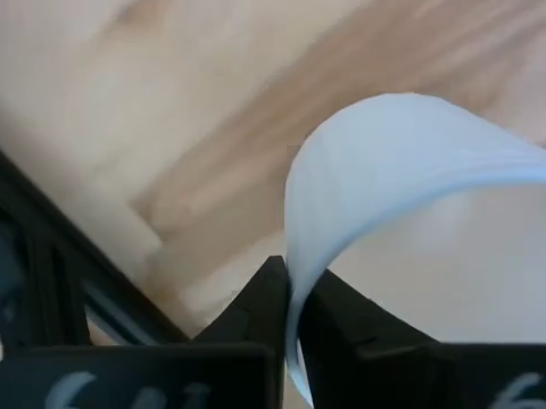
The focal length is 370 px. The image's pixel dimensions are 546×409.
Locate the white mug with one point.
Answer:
(455, 238)

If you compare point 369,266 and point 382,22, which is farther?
point 369,266

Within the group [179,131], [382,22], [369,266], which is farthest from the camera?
[369,266]

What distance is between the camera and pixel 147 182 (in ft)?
0.580

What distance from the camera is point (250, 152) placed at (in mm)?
169

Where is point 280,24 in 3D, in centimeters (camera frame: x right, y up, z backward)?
(0.3, 7.0, -14.3)

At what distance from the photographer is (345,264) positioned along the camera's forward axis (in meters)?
0.190

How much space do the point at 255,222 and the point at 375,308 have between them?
0.391ft

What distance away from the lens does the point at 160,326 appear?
0.696ft

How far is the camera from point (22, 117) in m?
0.161

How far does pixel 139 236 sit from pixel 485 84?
0.573 ft

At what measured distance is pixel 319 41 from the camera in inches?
5.76

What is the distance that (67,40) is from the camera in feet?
0.479

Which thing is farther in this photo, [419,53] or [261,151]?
[261,151]

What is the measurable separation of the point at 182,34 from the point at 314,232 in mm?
102

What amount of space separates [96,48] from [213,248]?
10.8 centimetres

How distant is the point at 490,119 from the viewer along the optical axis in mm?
161

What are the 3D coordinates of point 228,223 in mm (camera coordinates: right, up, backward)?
(-23, -10, -188)
